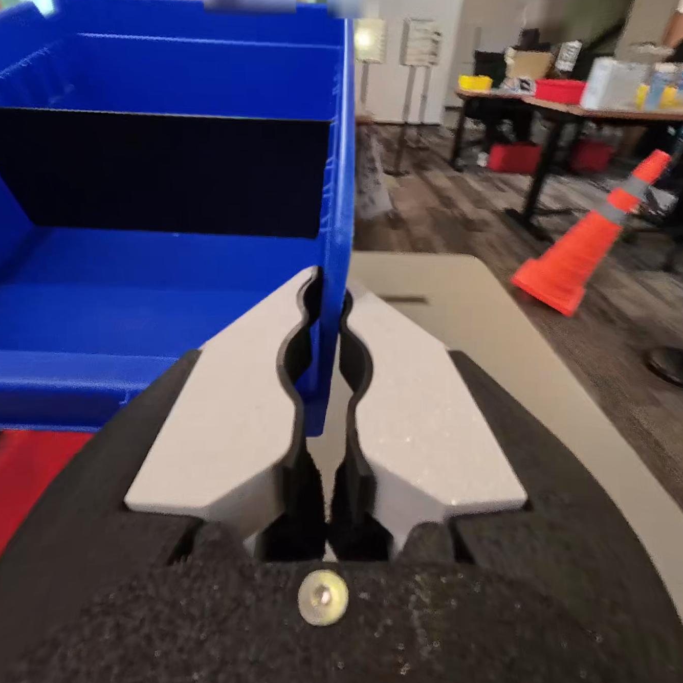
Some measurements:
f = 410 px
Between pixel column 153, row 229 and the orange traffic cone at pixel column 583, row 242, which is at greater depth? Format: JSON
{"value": "orange traffic cone at pixel column 583, row 242"}

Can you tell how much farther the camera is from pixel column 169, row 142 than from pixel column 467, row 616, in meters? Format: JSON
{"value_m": 0.156}

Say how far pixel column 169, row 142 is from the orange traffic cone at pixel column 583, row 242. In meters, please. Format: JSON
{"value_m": 1.970}

